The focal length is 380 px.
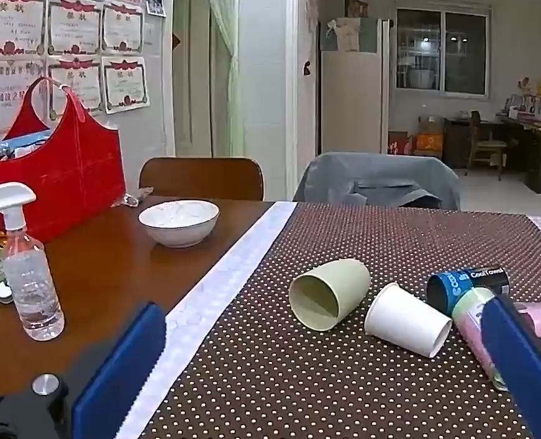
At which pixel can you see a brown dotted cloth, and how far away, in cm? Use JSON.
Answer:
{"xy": [318, 411], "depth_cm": 34.8}

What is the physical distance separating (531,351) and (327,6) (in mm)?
4507

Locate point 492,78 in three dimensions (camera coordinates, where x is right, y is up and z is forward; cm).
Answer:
(297.8, 190.4, 429.2)

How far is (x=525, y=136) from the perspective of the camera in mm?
3724

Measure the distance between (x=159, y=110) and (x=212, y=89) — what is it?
3.110ft

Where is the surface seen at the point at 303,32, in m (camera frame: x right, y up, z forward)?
(0.222, 1.421, 2.665)

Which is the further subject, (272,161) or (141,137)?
(272,161)

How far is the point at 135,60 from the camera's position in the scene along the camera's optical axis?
137.2cm

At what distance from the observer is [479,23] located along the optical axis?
4.116 m

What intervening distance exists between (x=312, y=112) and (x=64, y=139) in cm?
301.2

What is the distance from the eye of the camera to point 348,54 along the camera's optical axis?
145.26 inches

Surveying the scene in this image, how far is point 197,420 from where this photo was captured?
340 millimetres

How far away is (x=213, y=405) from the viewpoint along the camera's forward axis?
14.18 inches

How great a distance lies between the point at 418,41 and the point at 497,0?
4.400 feet

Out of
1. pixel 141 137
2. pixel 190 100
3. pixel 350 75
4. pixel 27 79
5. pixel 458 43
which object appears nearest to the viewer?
pixel 27 79

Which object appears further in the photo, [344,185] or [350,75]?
[350,75]

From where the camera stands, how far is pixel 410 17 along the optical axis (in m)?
4.379

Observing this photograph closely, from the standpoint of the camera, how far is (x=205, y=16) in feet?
7.512
